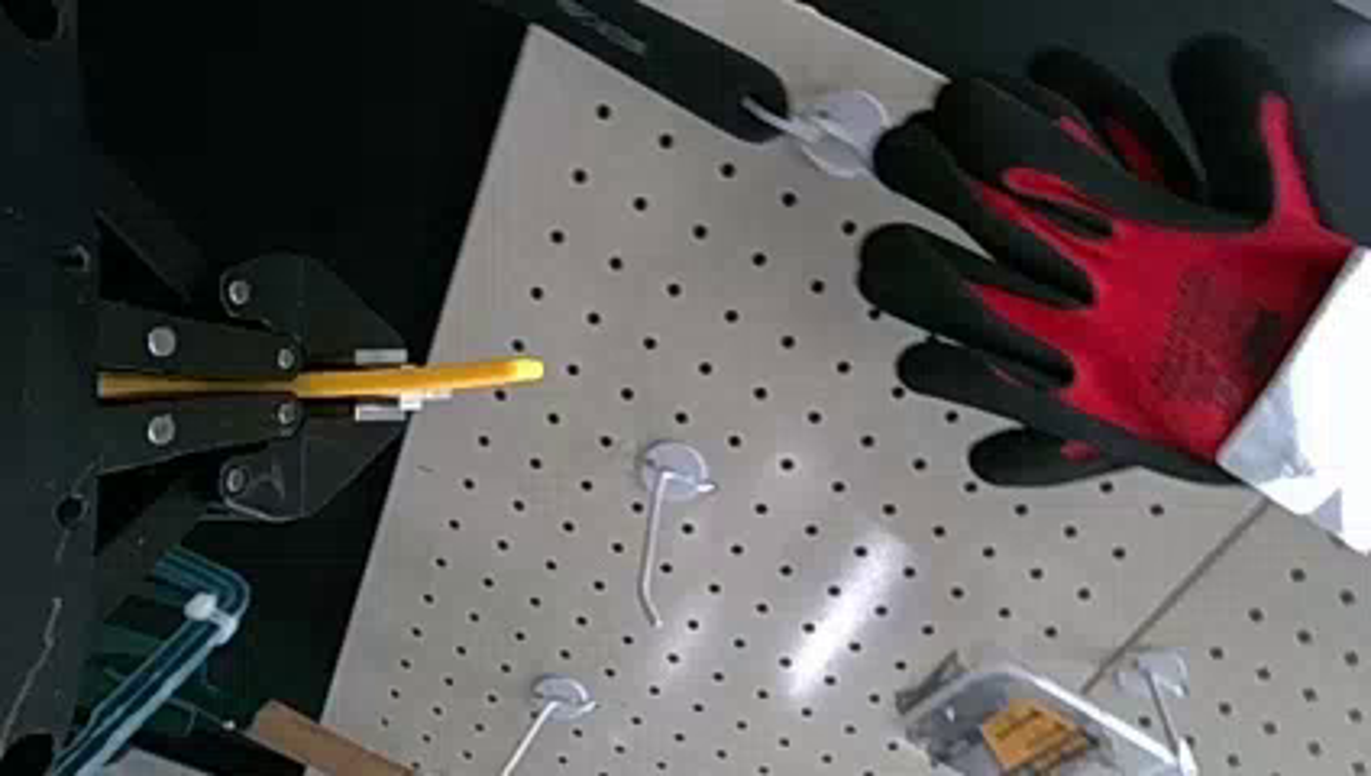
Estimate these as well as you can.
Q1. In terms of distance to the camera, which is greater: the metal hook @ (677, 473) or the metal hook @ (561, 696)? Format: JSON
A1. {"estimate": "metal hook @ (561, 696)"}

